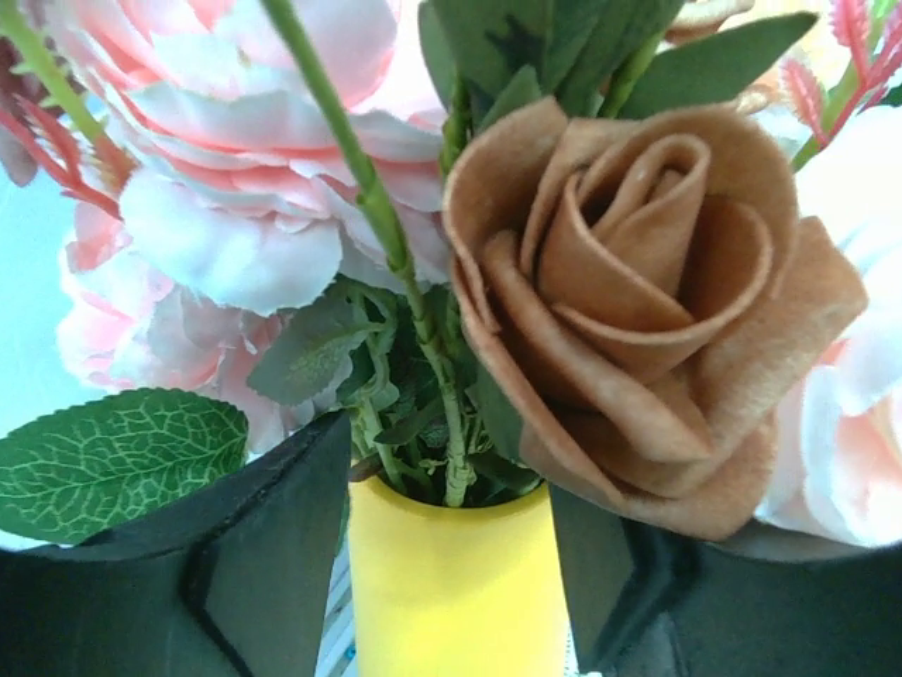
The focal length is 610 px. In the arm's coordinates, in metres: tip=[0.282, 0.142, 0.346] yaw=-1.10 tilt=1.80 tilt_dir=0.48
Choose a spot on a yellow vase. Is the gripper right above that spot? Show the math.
Yellow vase: pixel (457, 578)
Spot straight below the gripper: (446, 626)
Offset right in the image ≈ 0.004 m
Offset up in the image ≈ 0.008 m
Image right, in the arm's axes = (cos(yaw), sin(yaw)) = (cos(-1.10), sin(-1.10)) = (0.454, -0.891)
Image up, in the arm's axes = (-sin(yaw), cos(yaw)) = (0.891, 0.454)
Move = offset right × image right + offset up × image up = 0.004 × (0.454, -0.891) + 0.008 × (0.891, 0.454) = (0.009, 0.000) m
Goal = tip + move = (0.282, 0.142) + (0.009, 0.000) = (0.291, 0.142) m
Distance to move = √(0.009² + 0.000²) = 0.009 m
Lined up (within 0.02 m)? 0.009 < 0.02, so yes
